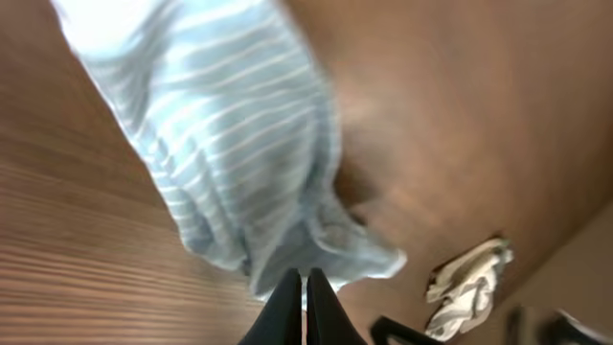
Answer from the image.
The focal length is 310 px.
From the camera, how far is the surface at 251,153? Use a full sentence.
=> The surface at 251,153 appears at a camera distance of 175mm.
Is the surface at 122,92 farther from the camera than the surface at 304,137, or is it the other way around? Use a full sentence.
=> Of the surface at 122,92 and the surface at 304,137, the more remote from the camera is the surface at 304,137.
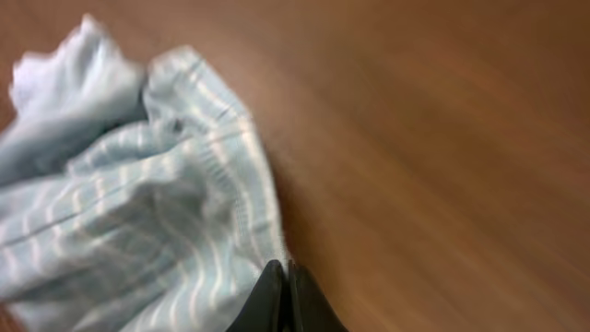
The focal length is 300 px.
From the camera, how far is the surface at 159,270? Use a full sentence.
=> The surface at 159,270 appears at a camera distance of 157mm.
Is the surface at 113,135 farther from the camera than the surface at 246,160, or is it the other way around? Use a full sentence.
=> Of the surface at 113,135 and the surface at 246,160, the more remote from the camera is the surface at 113,135.
